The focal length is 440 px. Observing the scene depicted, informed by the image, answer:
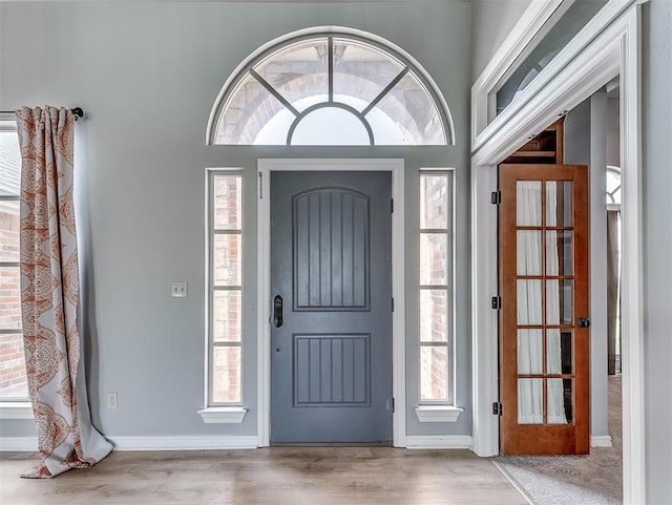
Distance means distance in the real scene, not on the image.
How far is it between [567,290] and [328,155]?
187 centimetres

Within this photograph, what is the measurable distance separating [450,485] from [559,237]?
174 cm

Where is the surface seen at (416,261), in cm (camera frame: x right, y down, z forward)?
(56, 7, 306)

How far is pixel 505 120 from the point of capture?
2436 mm

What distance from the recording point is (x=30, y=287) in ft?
9.43

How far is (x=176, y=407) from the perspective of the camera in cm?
301

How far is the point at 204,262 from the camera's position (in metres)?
3.03

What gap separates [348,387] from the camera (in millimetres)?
3070

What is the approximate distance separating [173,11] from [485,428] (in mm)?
3528

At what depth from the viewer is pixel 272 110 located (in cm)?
312

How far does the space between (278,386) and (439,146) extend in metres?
2.01

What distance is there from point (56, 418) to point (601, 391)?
3.65 metres

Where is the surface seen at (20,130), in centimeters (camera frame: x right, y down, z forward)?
(-206, -80, 289)

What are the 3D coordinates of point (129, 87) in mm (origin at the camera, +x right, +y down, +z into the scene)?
(-1420, -1135, 3039)

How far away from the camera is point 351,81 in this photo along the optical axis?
312 cm

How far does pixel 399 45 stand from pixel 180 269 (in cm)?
217

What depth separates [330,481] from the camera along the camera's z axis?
8.37ft

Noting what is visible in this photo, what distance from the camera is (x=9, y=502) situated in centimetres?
239
